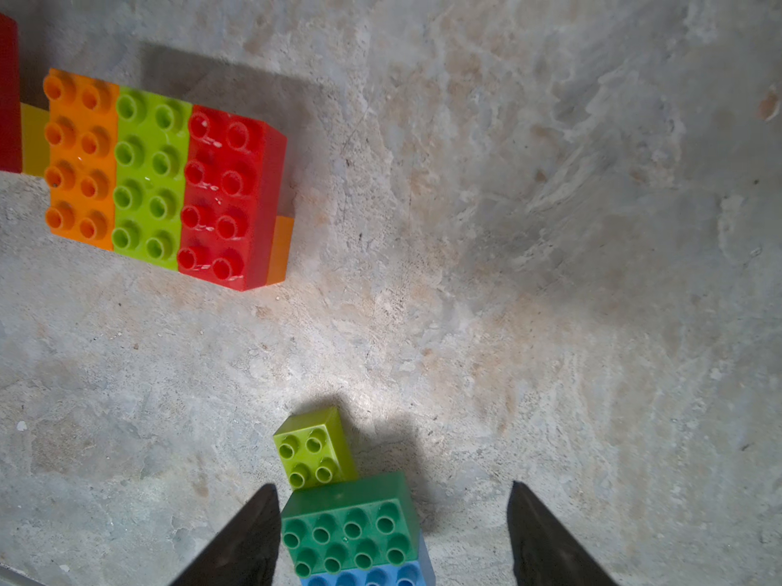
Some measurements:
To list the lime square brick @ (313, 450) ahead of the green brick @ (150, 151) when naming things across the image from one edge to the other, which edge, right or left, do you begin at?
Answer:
Right.
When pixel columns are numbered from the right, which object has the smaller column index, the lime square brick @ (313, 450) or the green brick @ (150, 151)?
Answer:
The lime square brick.
